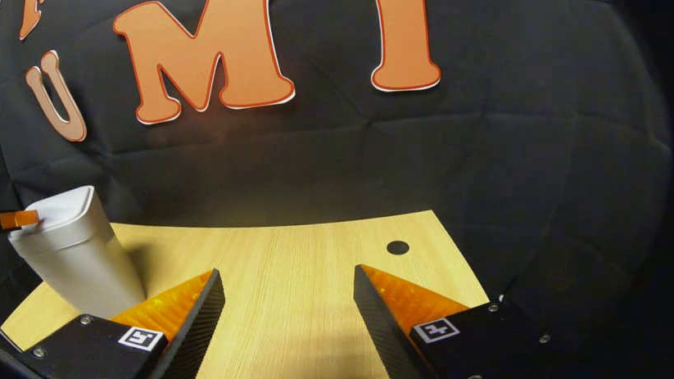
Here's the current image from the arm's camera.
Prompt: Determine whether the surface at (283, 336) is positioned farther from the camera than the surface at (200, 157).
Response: no

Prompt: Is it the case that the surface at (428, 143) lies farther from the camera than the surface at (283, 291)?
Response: yes

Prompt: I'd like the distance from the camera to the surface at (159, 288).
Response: From the viewpoint of this photo, the surface at (159, 288) is 474 millimeters away.

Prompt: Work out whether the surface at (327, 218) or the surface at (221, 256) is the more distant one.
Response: Seen from the camera, of the surface at (327, 218) and the surface at (221, 256) the further one is the surface at (327, 218).

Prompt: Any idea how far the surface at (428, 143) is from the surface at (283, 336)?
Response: A string stretched from the surface at (428, 143) to the surface at (283, 336) would measure 579 millimeters.

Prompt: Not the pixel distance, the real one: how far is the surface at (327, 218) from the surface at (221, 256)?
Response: A straight line from the surface at (327, 218) to the surface at (221, 256) would be 310 millimeters long.

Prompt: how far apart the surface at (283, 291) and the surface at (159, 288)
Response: The 3D distance between the surface at (283, 291) and the surface at (159, 288) comes to 304 millimeters.

